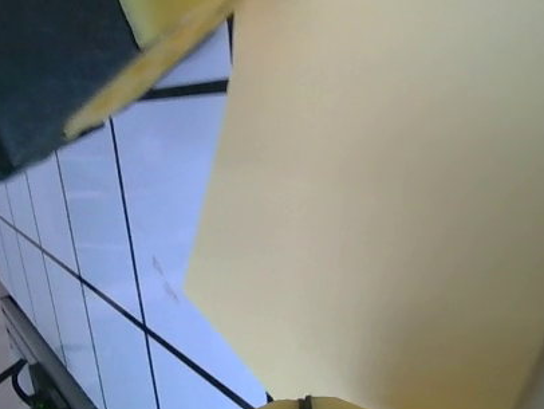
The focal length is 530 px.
[request] what is distance of pixel (x=319, y=65) to the camera
Report lengths in inches.
[reply] 4.3
[request] How far into the scene is pixel (x=186, y=87), counting from the camera in inches?
[reply] 6.3
[request] In this picture, how far from the camera is pixel (x=446, y=166) in inches?
[reply] 3.5
